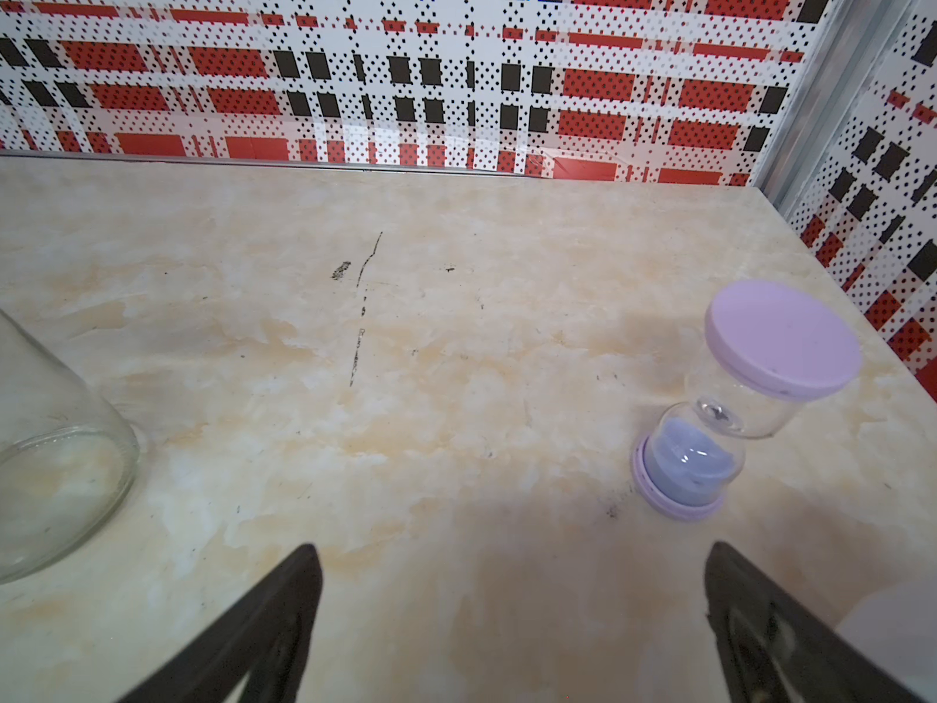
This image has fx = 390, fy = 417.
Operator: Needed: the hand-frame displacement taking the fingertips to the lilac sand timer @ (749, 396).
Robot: 8.1 centimeters to the right / 1.5 centimeters up / 4.9 centimeters forward
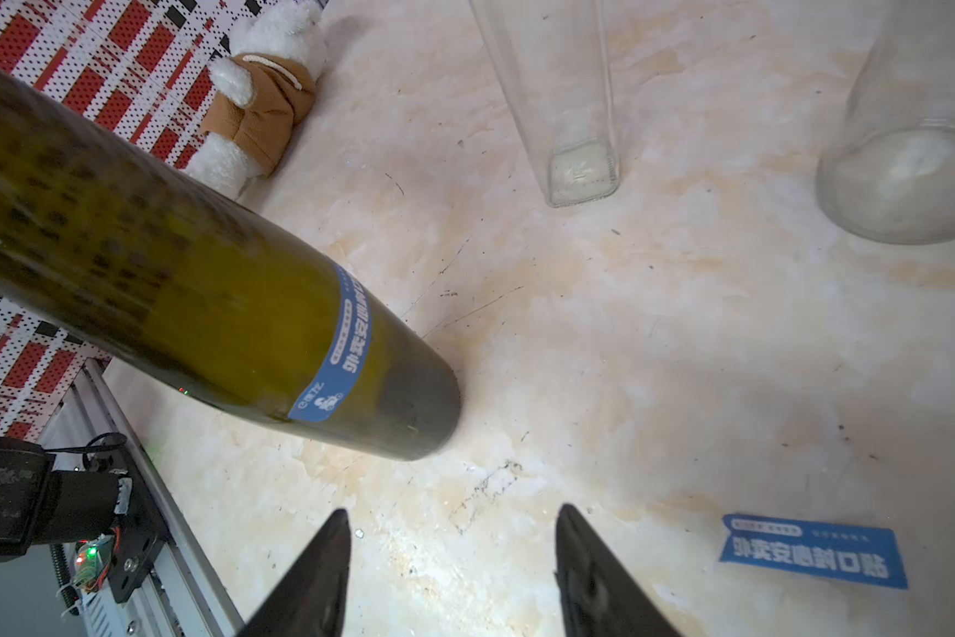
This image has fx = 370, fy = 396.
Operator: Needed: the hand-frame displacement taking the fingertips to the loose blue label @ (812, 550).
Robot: 16.4 centimeters to the right / 7.1 centimeters down / 4.4 centimeters forward
